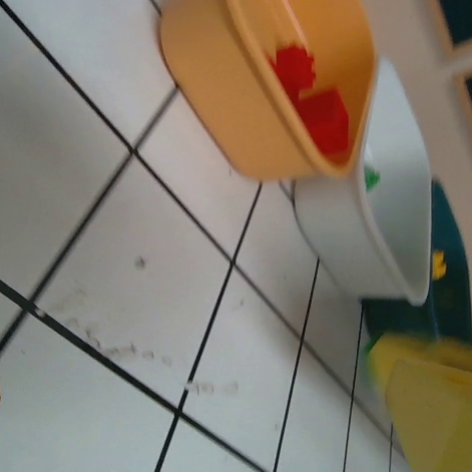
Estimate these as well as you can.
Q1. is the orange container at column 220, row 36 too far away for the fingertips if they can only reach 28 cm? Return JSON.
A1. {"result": false}

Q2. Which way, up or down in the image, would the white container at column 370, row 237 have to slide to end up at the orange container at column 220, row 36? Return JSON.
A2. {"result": "up"}

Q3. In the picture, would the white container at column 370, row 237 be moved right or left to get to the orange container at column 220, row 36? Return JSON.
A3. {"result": "left"}

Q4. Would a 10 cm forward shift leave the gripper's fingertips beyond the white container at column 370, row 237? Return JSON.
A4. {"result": false}

